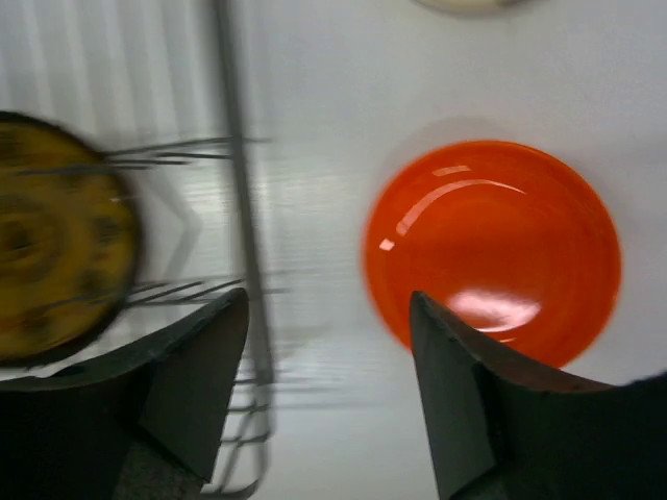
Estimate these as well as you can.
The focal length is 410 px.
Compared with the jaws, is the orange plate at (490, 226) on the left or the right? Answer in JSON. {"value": "right"}
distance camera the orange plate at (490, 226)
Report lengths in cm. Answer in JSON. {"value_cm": 26.5}
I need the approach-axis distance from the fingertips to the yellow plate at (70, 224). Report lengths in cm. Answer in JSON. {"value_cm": 10.2}
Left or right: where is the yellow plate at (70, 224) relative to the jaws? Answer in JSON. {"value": "left"}
